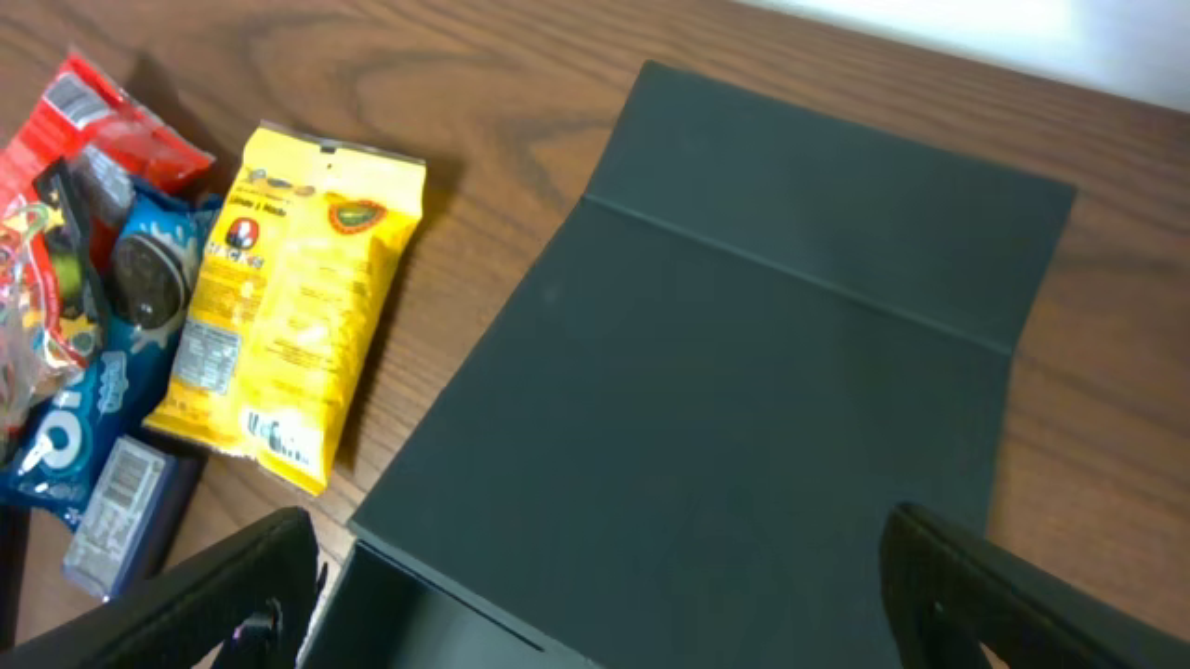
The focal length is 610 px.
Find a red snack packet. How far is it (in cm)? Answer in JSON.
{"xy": [88, 127], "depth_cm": 32.5}
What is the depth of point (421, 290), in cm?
30.9
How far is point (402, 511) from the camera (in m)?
0.210
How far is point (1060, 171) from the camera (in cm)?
25.6
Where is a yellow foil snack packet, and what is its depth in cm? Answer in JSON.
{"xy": [320, 216], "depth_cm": 29.8}
